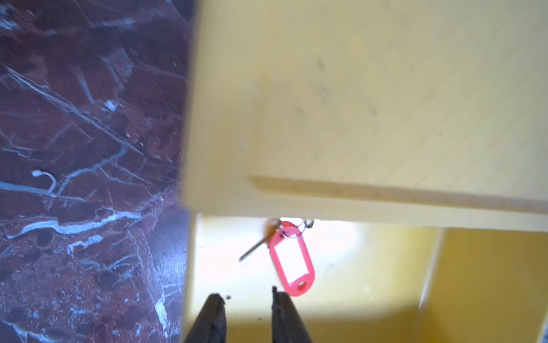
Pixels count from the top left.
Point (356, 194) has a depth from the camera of 74mm.
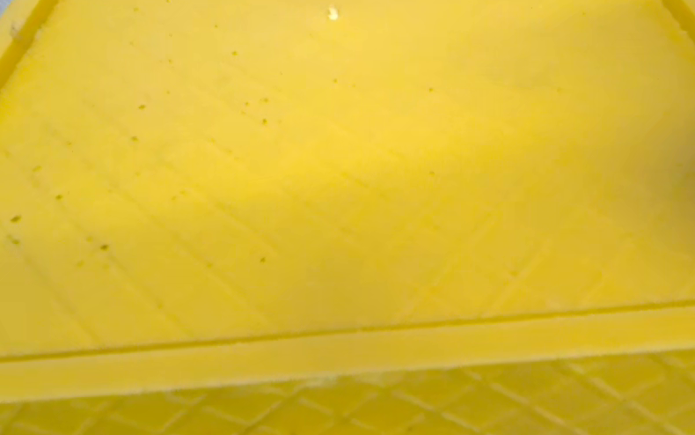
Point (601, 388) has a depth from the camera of 83mm.
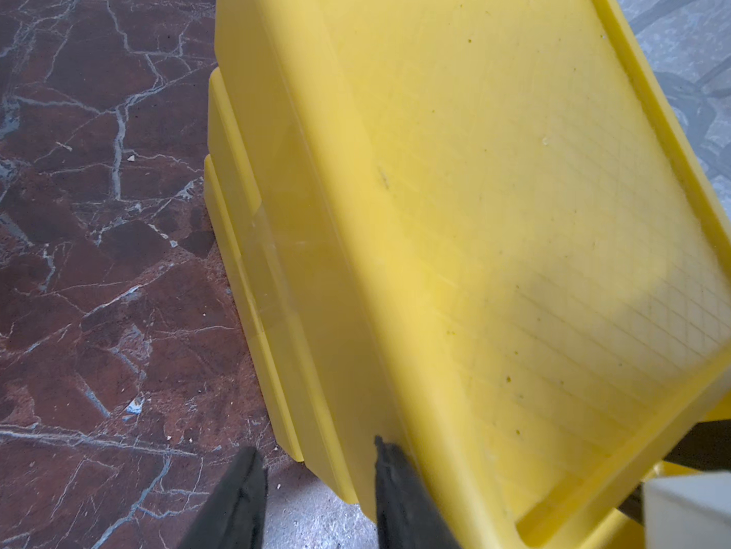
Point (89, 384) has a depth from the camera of 223mm.
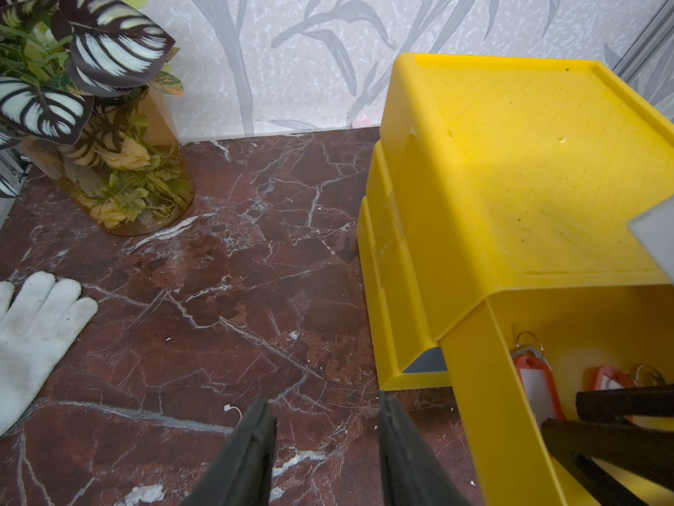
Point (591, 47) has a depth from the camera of 600mm.
